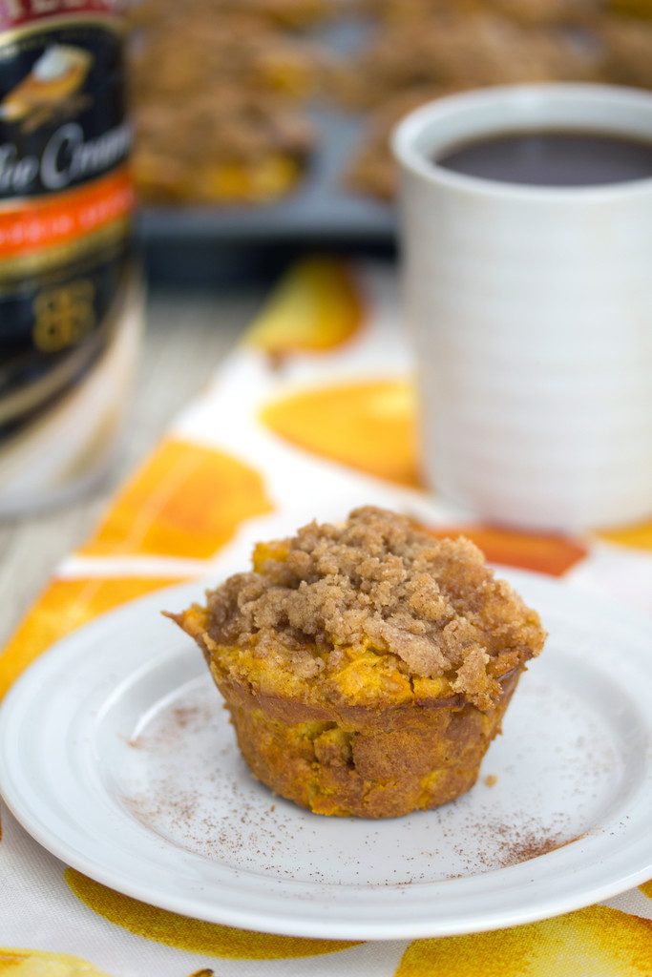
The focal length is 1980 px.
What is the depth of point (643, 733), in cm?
45.3
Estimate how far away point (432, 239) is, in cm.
57.9
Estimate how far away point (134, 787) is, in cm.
44.4
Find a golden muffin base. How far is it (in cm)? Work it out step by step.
Pixel: (364, 748)
Endpoints: (238, 742), (484, 755)
Apparent size = sqrt((484 - 238)^2 + (755 - 742)^2) = 246 px
True size: about 5.4 cm
Distance from the camera = focal length * true size / apparent size = 1980 * 5.4 / 246 = 43.5 cm
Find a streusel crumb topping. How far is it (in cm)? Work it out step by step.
Pixel: (377, 603)
Endpoints: (210, 592), (541, 629)
Apparent size = sqrt((541 - 210)^2 + (629 - 592)^2) = 333 px
True size: about 7.3 cm
Distance from the camera = focal length * true size / apparent size = 1980 * 7.3 / 333 = 43.4 cm
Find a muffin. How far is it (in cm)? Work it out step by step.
Pixel: (366, 662)
Endpoints: (204, 654), (521, 668)
Apparent size = sqrt((521 - 204)^2 + (668 - 654)^2) = 317 px
True size: about 6.9 cm
Distance from the camera = focal length * true size / apparent size = 1980 * 6.9 / 317 = 43.1 cm
